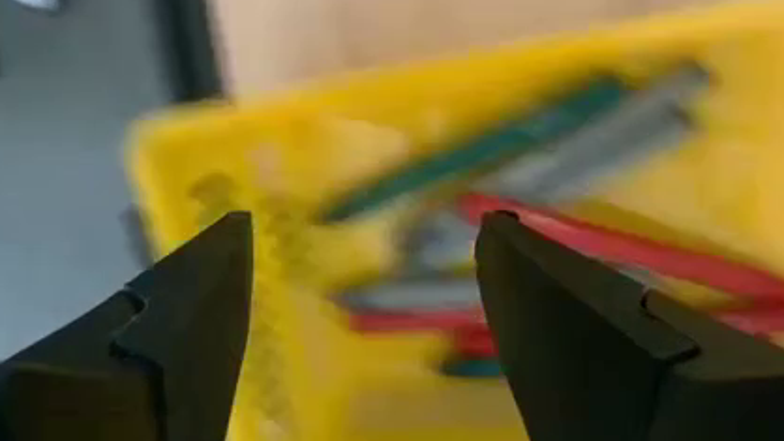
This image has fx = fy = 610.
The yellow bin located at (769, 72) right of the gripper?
Yes
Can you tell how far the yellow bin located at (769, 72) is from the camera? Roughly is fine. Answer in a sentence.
It's about 5 in away.
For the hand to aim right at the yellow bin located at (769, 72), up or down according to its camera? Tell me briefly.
Needs to go up.
